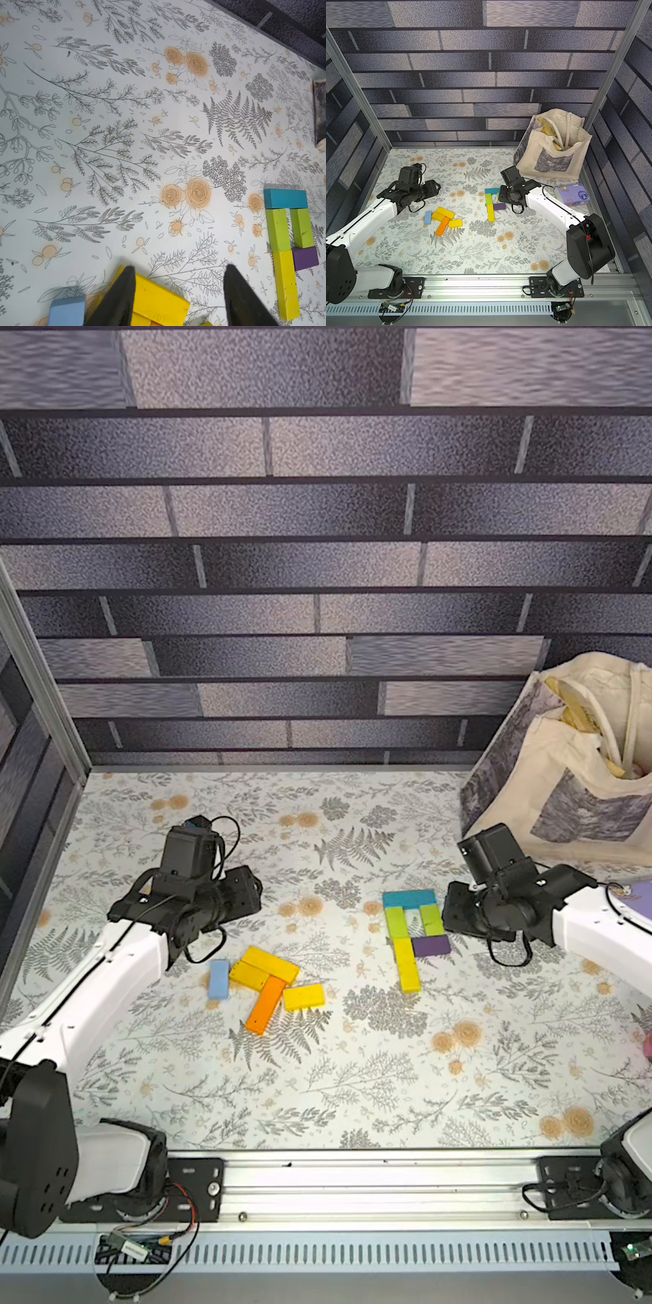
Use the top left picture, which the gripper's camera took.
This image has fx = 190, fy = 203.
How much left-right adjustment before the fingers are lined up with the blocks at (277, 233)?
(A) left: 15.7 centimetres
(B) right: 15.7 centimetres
B
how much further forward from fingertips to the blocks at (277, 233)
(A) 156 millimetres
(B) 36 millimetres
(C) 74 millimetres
A
